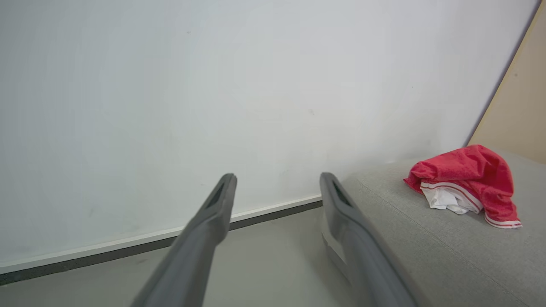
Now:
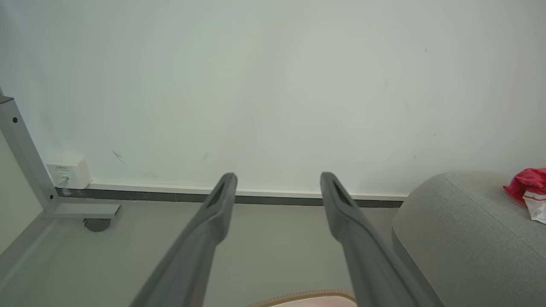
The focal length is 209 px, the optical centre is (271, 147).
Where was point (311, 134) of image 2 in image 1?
[225, 157]
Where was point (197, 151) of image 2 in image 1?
[82, 206]
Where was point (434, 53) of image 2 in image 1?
[329, 62]
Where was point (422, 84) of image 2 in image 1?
[323, 92]
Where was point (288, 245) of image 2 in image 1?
[221, 286]
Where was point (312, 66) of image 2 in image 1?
[210, 86]
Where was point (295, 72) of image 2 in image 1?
[192, 94]
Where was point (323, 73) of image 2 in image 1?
[224, 92]
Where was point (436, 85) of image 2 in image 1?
[335, 91]
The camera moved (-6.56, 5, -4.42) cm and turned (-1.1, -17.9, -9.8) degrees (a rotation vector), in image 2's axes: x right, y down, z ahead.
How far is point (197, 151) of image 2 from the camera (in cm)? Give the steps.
Match in image 1: (82, 206)
Lens distortion: too large to triangulate
Estimated depth ≈ 61.3 cm
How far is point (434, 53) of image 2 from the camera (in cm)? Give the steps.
Match in image 1: (329, 62)
Lens distortion: too large to triangulate
Estimated depth ≈ 55.9 cm
